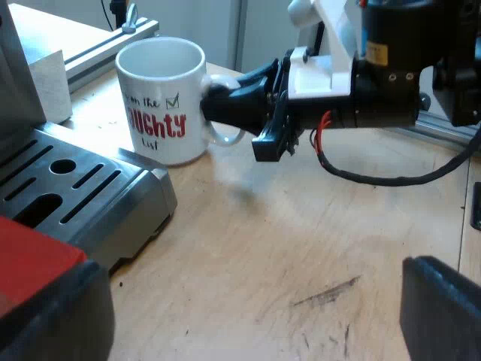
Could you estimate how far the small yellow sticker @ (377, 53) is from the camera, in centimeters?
32.9 cm
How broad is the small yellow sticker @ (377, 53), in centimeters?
1.5 cm
